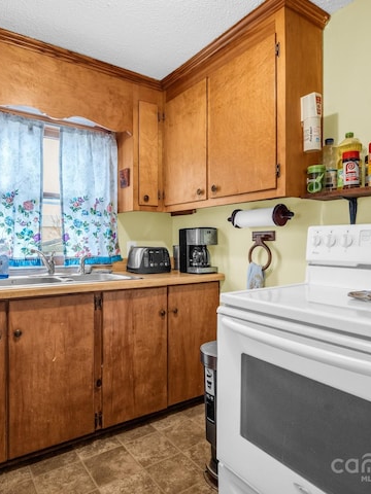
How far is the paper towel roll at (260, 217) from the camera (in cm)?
189.1
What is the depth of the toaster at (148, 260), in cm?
237.7
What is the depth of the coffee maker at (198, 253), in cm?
235.5
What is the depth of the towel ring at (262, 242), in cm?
202.9
